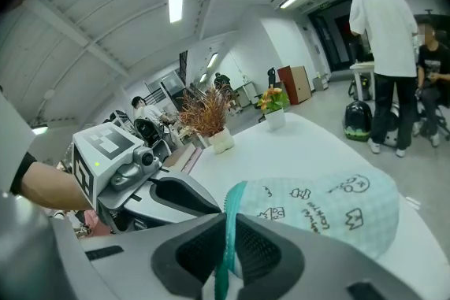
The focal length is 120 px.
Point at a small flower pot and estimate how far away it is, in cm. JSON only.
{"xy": [221, 141], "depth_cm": 46.3}
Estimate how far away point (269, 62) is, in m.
2.52
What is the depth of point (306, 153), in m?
0.25
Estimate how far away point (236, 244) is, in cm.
9.8
